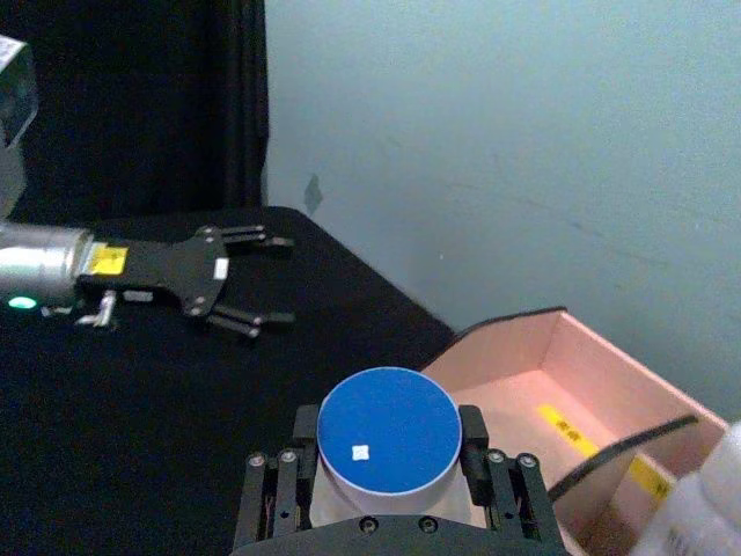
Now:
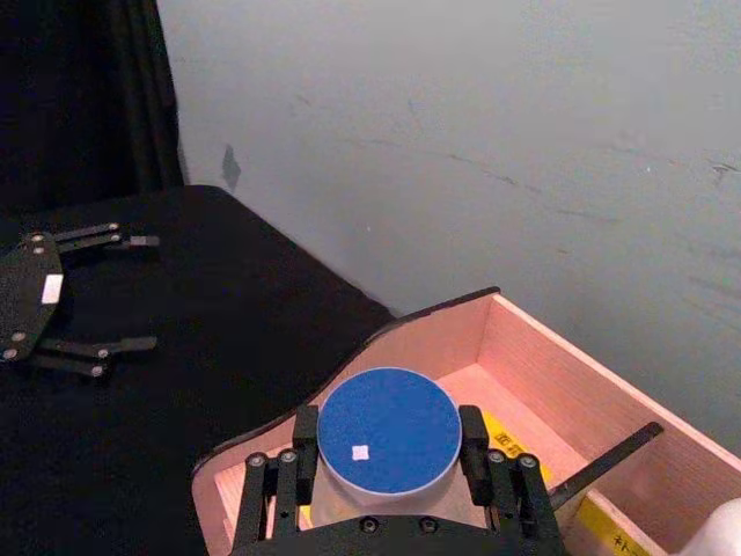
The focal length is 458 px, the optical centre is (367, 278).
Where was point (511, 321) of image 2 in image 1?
[574, 334]
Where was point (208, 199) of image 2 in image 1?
[290, 220]
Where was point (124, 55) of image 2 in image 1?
[233, 91]
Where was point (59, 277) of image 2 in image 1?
[226, 261]
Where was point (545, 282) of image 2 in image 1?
[601, 311]
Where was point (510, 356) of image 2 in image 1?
[570, 363]
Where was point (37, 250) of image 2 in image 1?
[208, 239]
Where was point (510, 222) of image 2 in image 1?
[573, 259]
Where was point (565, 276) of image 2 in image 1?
[619, 307]
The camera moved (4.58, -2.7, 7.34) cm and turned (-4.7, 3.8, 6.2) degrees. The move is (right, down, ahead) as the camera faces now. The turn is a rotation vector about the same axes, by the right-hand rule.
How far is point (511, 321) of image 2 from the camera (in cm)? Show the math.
Match in image 1: (574, 334)
Lens distortion: small
Corrected for the turn = (574, 334) rotated by (4.7, -3.8, -6.2) degrees = (540, 275)
Shift in y = 275 − 321 = -46 px
Pixels from centre = 275 − 278 = -3 px
Depth = (focal length × move down − pixels from centre × move ahead) ÷ shift = (458 × (-2.7) − (-3) × 7.34) ÷ (-46) = (-1236.6 − (-22.02)) ÷ (-46) = -1214.58 ÷ (-46) = 26.4 cm
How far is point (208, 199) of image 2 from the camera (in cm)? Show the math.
Match in image 1: (290, 220)
Lens distortion: small
Corrected for the turn = (290, 220) rotated by (4.7, -3.8, -6.2) degrees = (249, 191)
Shift in x = 249 − 208 = 41 px
Pixels from centre = 249 − 367 = -118 px
Depth = (focal length × move right − pixels from centre × move ahead) ÷ shift = (458 × 4.58 − (-118) × 7.34) ÷ 41 = (2097.64 − (-866.12)) ÷ 41 = 2963.76 ÷ 41 = 72.3 cm
